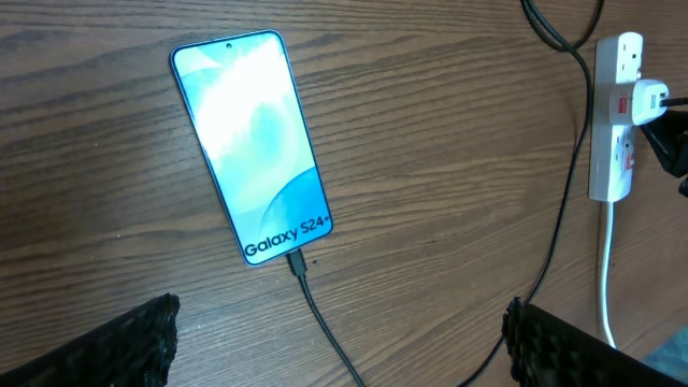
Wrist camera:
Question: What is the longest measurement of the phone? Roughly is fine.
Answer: About 156 mm

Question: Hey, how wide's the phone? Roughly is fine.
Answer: About 74 mm

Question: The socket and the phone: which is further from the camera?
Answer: The socket

